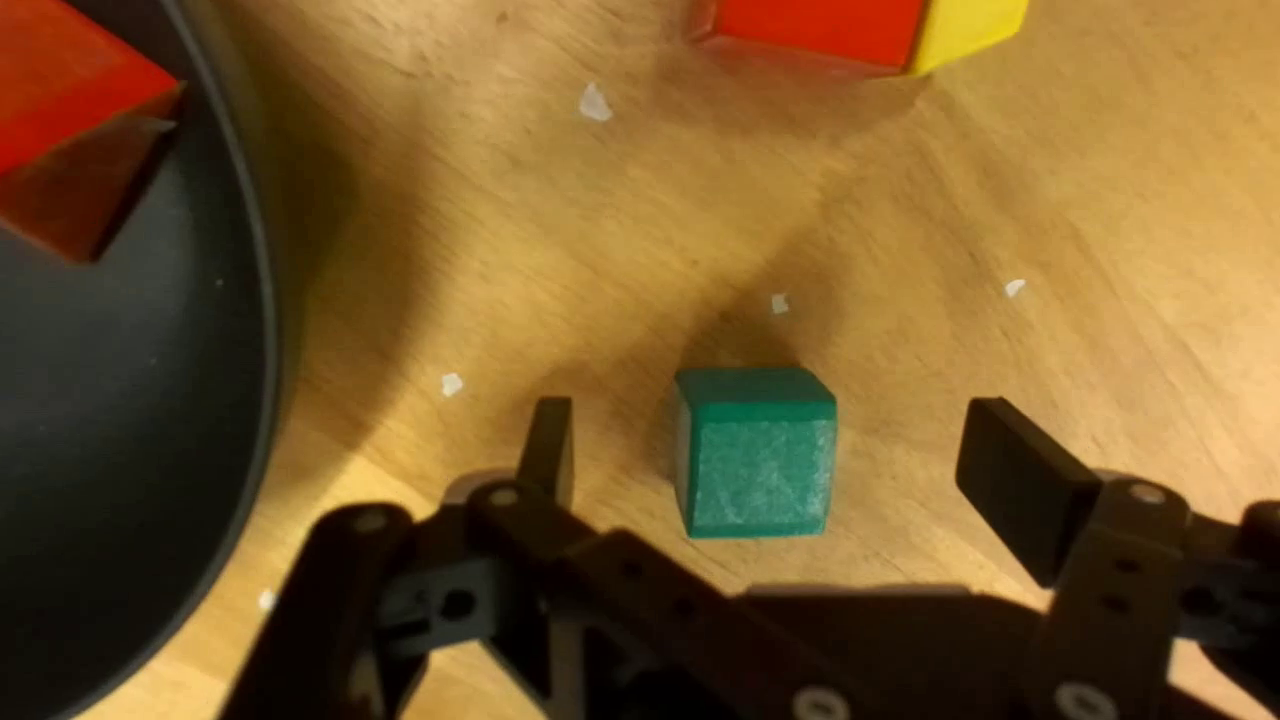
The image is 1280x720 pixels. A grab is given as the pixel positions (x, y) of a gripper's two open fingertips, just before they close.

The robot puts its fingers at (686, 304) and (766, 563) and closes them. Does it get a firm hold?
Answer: Yes

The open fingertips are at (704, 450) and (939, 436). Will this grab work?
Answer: No

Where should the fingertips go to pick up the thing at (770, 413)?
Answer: [[629, 440], [851, 434]]

